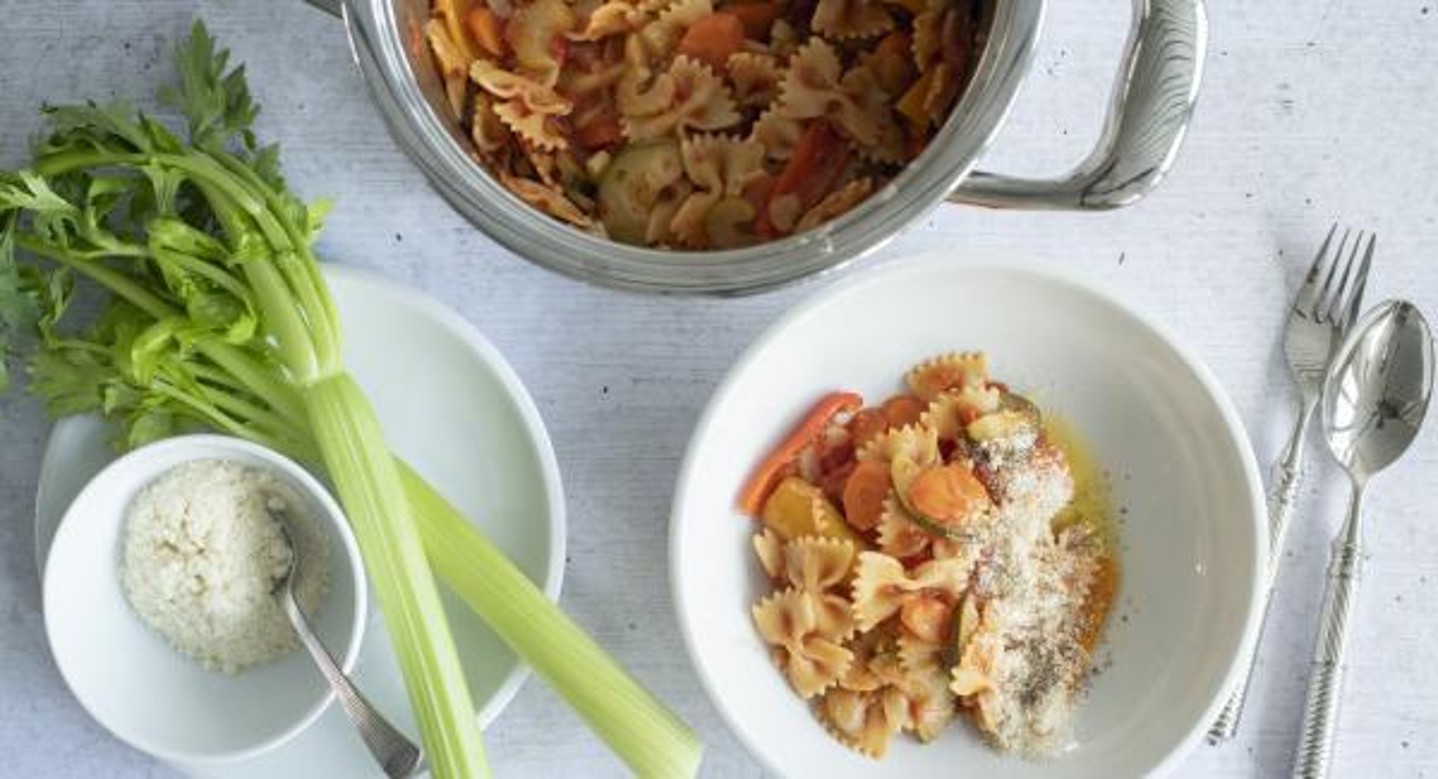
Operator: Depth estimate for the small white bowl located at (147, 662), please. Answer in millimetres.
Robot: 900 mm
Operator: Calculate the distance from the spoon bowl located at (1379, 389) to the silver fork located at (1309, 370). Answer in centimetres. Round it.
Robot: 3 cm
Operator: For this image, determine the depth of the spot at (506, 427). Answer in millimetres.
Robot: 911 mm
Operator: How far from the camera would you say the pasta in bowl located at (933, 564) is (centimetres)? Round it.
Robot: 89 cm
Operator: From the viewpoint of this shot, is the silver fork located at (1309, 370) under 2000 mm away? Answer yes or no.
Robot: yes
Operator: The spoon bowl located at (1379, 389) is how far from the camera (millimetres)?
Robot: 937 mm
